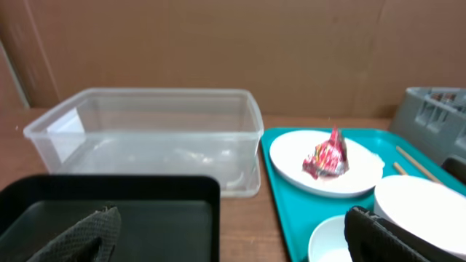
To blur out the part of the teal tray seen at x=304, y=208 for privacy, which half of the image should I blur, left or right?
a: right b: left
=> a: right
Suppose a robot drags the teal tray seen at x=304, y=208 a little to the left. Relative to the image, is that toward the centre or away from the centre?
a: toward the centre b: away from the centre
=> a: toward the centre
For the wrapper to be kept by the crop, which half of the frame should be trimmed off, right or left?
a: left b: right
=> a: left
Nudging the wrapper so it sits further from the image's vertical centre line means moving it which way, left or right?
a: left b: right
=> b: right
